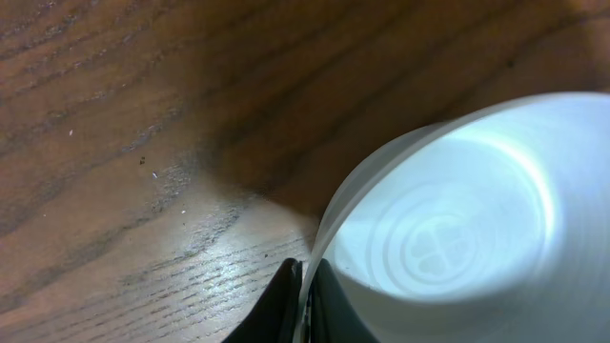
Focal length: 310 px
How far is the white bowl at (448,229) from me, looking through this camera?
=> 0.119 metres.
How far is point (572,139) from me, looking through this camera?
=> 0.108 metres.
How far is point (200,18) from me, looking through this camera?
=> 0.098 metres.
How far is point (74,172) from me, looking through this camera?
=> 0.108 metres.
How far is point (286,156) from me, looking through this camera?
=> 0.111 metres.
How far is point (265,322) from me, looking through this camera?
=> 0.058 metres.
